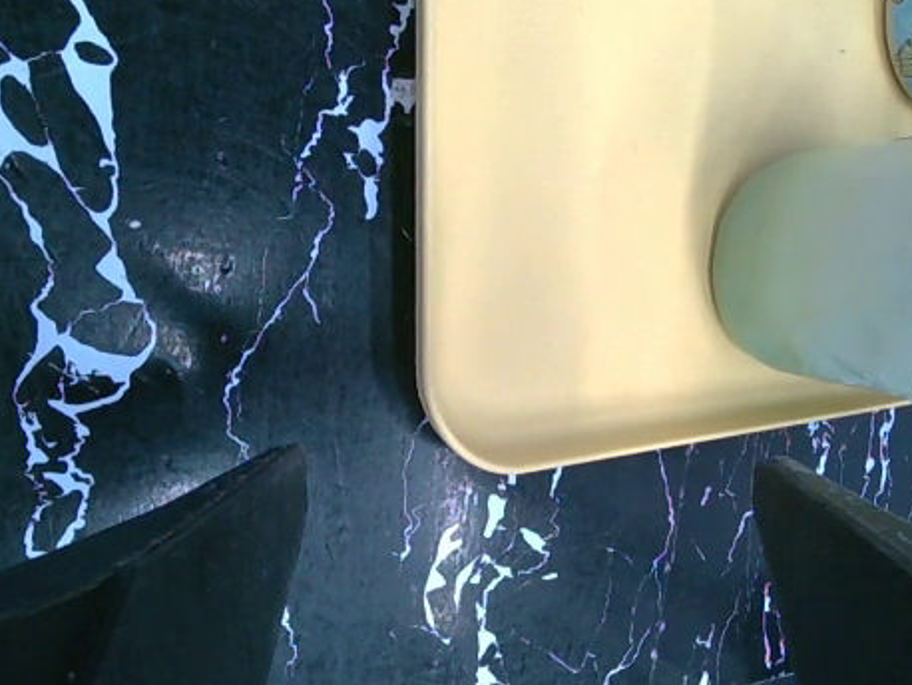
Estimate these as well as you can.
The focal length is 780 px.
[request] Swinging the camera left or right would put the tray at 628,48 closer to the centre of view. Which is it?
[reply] Right
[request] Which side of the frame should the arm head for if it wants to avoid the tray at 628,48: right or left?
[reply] Left
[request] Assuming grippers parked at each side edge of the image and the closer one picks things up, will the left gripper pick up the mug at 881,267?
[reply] No
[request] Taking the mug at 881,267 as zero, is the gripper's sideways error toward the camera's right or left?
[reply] Left
